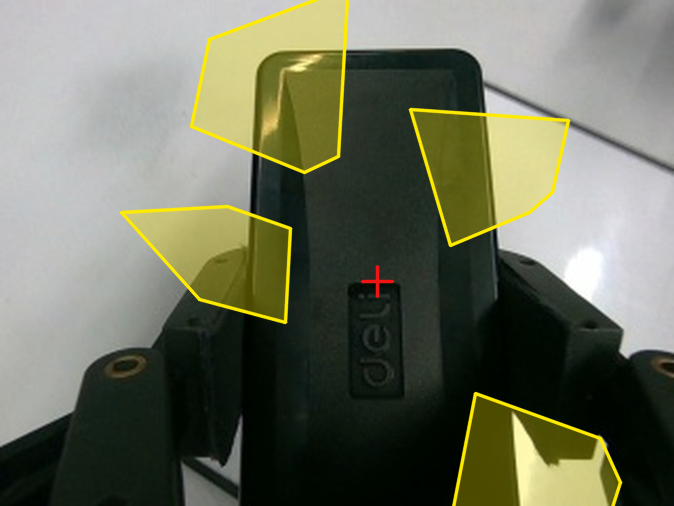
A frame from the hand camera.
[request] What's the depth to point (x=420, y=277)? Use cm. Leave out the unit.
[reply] 7.9
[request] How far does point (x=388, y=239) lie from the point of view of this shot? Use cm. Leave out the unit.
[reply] 8.1
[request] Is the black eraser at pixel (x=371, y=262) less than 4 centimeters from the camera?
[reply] no
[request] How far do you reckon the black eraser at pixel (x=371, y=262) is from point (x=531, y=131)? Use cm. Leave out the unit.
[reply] 17.0
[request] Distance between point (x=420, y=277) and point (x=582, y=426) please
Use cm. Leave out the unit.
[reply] 3.2
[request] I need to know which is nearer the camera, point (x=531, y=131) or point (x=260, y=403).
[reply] point (x=260, y=403)
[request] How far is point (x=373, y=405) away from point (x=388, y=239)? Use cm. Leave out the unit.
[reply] 2.8
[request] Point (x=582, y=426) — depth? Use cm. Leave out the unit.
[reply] 6.6
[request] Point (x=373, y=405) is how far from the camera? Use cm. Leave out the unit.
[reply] 7.3
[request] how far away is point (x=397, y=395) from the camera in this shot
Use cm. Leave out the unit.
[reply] 7.4
